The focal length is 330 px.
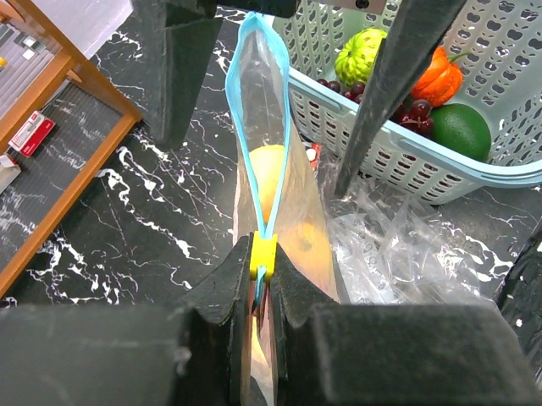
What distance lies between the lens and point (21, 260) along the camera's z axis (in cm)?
46.3

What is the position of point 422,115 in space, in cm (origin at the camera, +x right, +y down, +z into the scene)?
(17.5, -10.0, 36.7)

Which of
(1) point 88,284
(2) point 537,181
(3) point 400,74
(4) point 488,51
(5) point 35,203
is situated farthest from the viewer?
(5) point 35,203

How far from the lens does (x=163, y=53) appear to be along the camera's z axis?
115 millimetres

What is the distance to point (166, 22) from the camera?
0.361ft

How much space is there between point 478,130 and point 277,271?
368mm

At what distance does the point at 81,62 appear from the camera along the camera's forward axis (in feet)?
1.240

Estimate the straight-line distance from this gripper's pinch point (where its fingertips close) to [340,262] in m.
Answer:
0.287

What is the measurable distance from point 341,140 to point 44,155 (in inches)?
18.44

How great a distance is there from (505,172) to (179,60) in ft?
0.830

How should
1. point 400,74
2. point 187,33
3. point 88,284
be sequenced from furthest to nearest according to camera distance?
point 88,284, point 187,33, point 400,74

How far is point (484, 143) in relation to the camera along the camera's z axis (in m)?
0.370

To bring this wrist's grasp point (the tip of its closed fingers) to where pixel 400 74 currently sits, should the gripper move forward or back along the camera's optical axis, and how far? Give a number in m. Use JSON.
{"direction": "back", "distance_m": 0.047}

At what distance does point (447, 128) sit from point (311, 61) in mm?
187

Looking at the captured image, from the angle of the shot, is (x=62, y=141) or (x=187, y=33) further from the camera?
(x=62, y=141)

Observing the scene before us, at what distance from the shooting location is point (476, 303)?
1.258 feet

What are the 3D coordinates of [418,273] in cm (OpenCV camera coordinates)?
(18.5, 8.2, 39.8)

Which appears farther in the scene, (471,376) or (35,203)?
(35,203)

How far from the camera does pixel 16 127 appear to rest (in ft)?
1.172

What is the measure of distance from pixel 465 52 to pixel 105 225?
1.686ft

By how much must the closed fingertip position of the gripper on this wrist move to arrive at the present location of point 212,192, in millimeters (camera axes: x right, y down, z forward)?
(-71, -37, 322)

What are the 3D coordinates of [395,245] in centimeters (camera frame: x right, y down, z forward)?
(16.0, 5.0, 40.8)

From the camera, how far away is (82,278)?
46.6cm

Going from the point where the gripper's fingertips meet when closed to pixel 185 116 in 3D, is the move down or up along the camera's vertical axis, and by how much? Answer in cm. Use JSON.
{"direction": "up", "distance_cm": 5.6}

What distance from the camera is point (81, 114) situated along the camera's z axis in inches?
21.31

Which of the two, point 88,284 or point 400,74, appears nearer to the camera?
point 400,74

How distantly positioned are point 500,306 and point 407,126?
0.237 m
